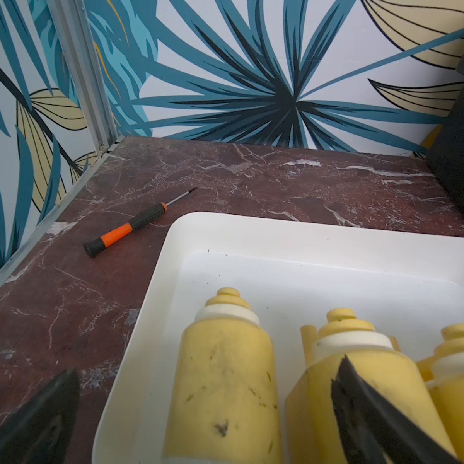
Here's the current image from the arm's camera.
Quick one: lateral offset from the jaws to the small orange-and-black screwdriver at <100, 244>? Tell me briefly.
Close to 10.3cm left.
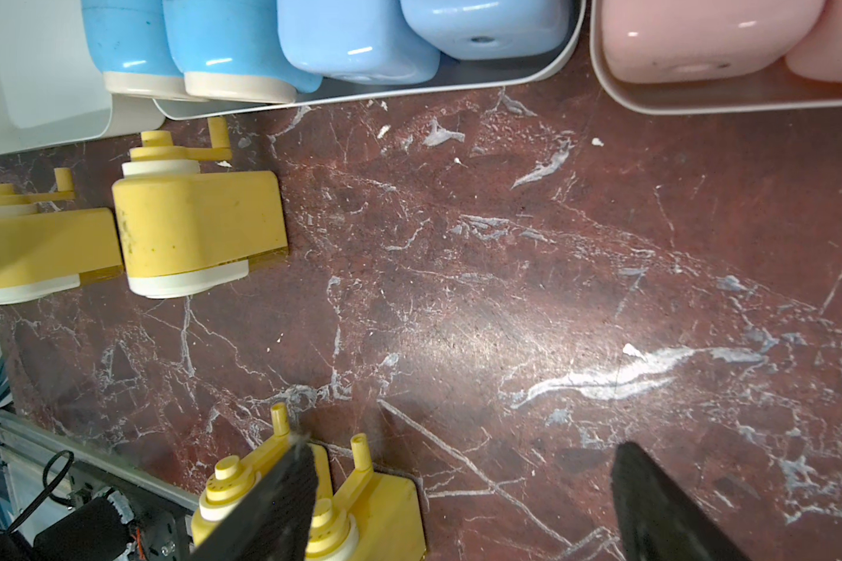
Quick one: lateral offset from the jaws to the yellow sharpener at <35, 254>? Tell me briefly.
Close to 34.2cm left.
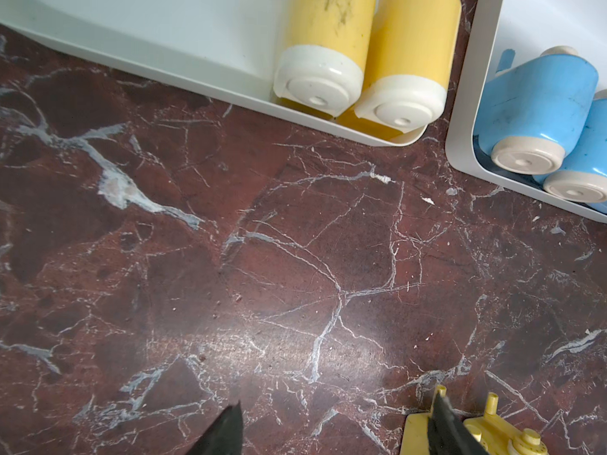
Quick one: lateral offset from the jaws to the yellow sharpener at <518, 450>? Tell me briefly.
Close to 15.8cm right.
